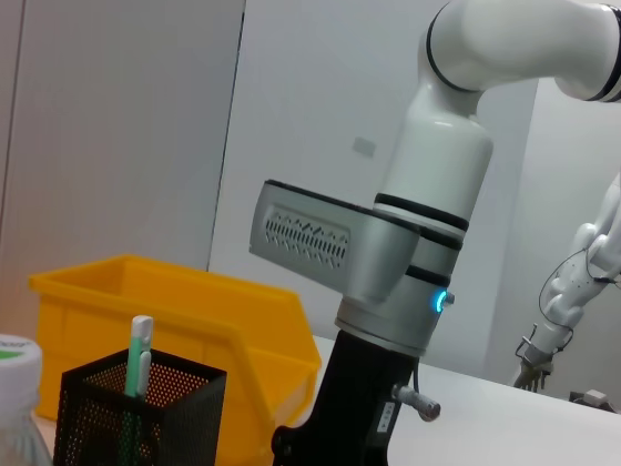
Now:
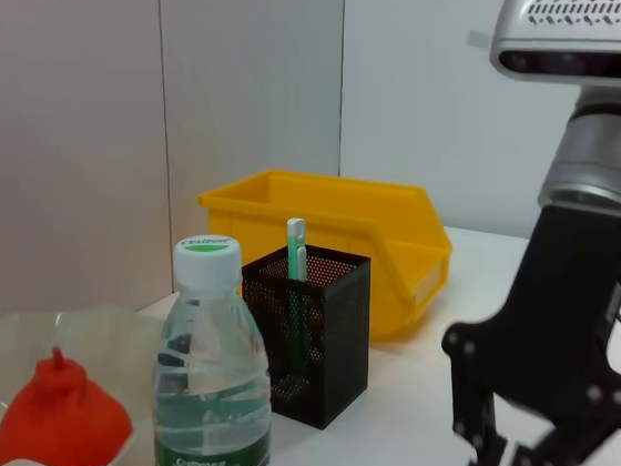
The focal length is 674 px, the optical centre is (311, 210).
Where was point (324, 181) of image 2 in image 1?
[187, 274]
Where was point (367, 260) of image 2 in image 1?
[223, 374]
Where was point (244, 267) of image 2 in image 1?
[67, 373]
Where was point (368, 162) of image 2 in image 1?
[241, 259]
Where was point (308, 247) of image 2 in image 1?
[154, 353]
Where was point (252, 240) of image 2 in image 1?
[89, 337]
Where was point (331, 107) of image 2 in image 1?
[207, 195]
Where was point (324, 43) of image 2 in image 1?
[207, 128]
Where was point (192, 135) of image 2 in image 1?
[37, 206]
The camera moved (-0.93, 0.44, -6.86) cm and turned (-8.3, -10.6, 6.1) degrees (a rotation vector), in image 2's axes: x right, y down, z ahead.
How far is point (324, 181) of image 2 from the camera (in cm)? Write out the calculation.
Match in image 1: (187, 274)
Lens distortion: small
With the camera's turn undone = (187, 274) rotated by (8.3, 10.6, -6.1) degrees = (315, 182)
Disparity in x = 315 − 324 = -9 px, too small to triangulate
Estimated depth ≈ 72.9 cm
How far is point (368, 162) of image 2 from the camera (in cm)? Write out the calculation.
Match in image 1: (241, 259)
Lens distortion: small
With the camera's turn undone = (241, 259) rotated by (8.3, 10.6, -6.1) degrees = (366, 162)
Disparity in x = 366 − 368 = -2 px, too small to triangulate
Estimated depth ≈ 104.0 cm
